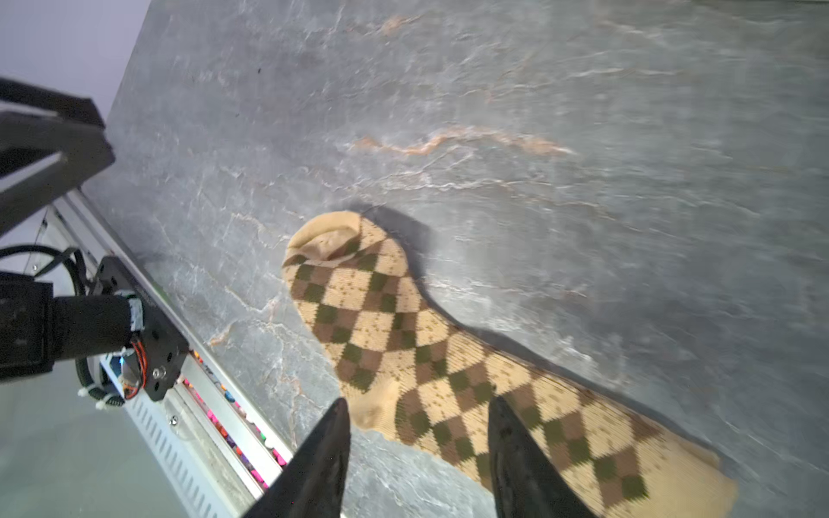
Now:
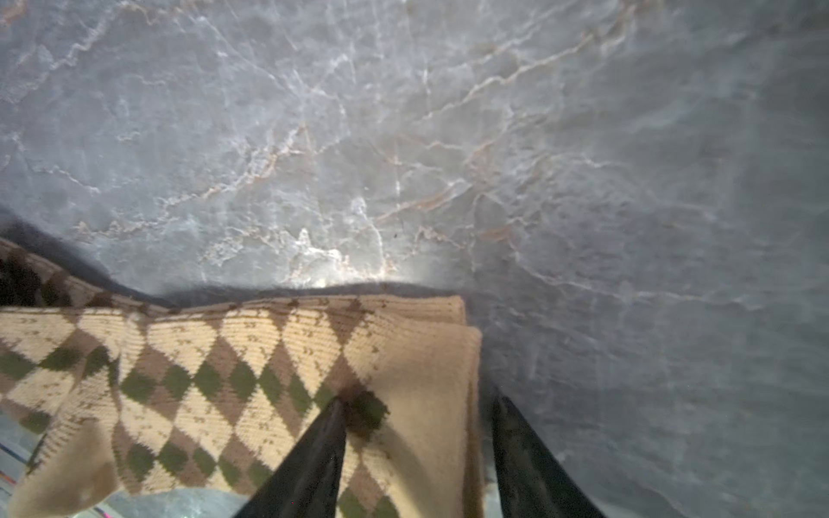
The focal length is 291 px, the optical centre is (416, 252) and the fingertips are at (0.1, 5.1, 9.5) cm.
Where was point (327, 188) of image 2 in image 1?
[596, 320]
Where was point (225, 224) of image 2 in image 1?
[512, 311]
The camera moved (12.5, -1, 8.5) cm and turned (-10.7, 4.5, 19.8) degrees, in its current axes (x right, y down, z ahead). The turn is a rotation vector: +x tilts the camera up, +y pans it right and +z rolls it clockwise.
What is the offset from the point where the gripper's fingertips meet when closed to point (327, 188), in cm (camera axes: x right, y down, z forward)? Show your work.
In image 1: (596, 320)
Lens distortion: small
With the camera's turn undone = (596, 320) rotated by (10.7, -4.5, -19.8) degrees = (568, 206)
Disparity in x = 568 - 327 = 241 px
Pixels from centre = 568 - 416 = 152 px
Depth = (focal length × move right - pixels from centre × move ahead) / disparity = (291 × 12.5 - 152 × 8.5) / 241 = (3637.5 - 1292) / 241 = 2345.5 / 241 = 9.7 cm
Right of the camera = (x - centre x) × depth / focal length = (327 - 416) × 9.7 / 291 = -3.0 cm
Down from the camera = (y - centre y) × depth / focal length = (188 - 252) × 9.7 / 291 = -2.1 cm
From the fingertips = (right, down, depth) - fingertips = (-3.0, -2.1, 9.7) - (0.1, 5.1, 9.5) = (-3.1, -7.2, 0.2) cm
Between the fingers? no
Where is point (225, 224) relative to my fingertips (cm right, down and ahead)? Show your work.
In image 1: (512, 311)
Lens distortion: small
With the camera's turn undone = (512, 311) rotated by (10.7, -4.5, -19.8) degrees = (491, 225)
Disparity in x = 491 - 225 = 266 px
Pixels from centre = 491 - 416 = 75 px
Depth = (focal length × move right - pixels from centre × move ahead) / disparity = (291 × 12.5 - 75 × 8.5) / 266 = (3637.5 - 637.5) / 266 = 3000 / 266 = 11.3 cm
Right of the camera = (x - centre x) × depth / focal length = (225 - 416) × 11.3 / 291 = -7.4 cm
Down from the camera = (y - centre y) × depth / focal length = (224 - 252) × 11.3 / 291 = -1.1 cm
From the fingertips = (right, down, depth) - fingertips = (-7.4, -1.1, 11.3) - (0.1, 5.1, 9.5) = (-7.5, -6.2, 1.8) cm
Between the fingers? no
